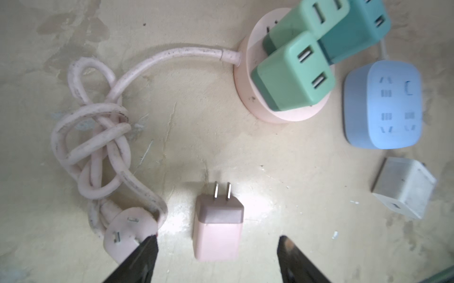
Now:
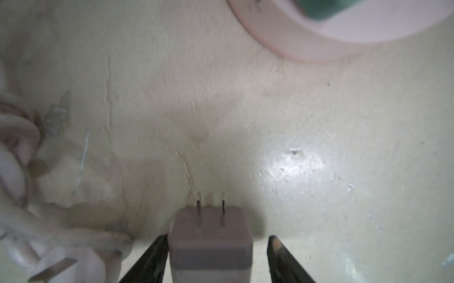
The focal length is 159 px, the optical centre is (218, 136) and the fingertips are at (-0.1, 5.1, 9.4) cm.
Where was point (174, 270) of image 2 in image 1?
[202, 223]
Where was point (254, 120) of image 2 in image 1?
[243, 146]
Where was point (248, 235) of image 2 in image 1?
[243, 206]
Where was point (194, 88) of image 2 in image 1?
[217, 126]
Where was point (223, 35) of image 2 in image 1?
[233, 104]
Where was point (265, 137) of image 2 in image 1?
[248, 155]
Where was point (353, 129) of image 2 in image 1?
[287, 157]
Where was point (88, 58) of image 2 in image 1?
[164, 101]
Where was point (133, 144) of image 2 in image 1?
[178, 151]
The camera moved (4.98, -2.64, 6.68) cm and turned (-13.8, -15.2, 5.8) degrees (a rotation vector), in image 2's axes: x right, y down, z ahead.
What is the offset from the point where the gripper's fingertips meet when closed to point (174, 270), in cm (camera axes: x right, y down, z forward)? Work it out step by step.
In image 1: (202, 223)
Lens distortion: small
Corrected for the turn = (202, 223) rotated by (13.8, 15.2, -5.8) degrees = (251, 178)
Parallax in y = 178 − 270 = -92 px
Pixels from centre = 178 − 136 = 42 px
Depth = (focal length × move down − pixels from centre × move ahead) / parallax = (159 × (-2.64) − 42 × 6.68) / (-92) = (-419.76 − 280.56) / (-92) = -700.32 / (-92) = 7.6 cm
Right of the camera ≈ -2.1 cm
Down from the camera ≈ 6.0 cm
Offset = (right, down, depth) − fingertips = (-2.1, 6.0, 7.6) − (-0.1, 5.1, 9.4) = (-2.0, 0.9, -1.8) cm
Between the fingers? maybe
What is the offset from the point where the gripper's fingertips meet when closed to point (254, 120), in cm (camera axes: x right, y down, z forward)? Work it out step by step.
In image 1: (243, 146)
Lens distortion: small
Corrected for the turn = (243, 146) rotated by (13.8, 15.2, -5.8) degrees = (289, 101)
Parallax in x = 289 − 254 = 35 px
Pixels from centre = 289 − 218 = 71 px
Depth = (focal length × move right − pixels from centre × move ahead) / parallax = (159 × 4.98 − 71 × 6.68) / 35 = (791.82 − 474.28) / 35 = 317.54 / 35 = 9.1 cm
Right of the camera = (x − centre x) × depth / focal length = (254 − 218) × 9.1 / 159 = 2.1 cm
Down from the camera = (y − centre y) × depth / focal length = (120 − 136) × 9.1 / 159 = -0.9 cm
Offset = (right, down, depth) − fingertips = (2.1, -0.9, 9.1) − (-0.1, 5.1, 9.4) = (2.2, -6.0, -0.3) cm
Between the fingers? no
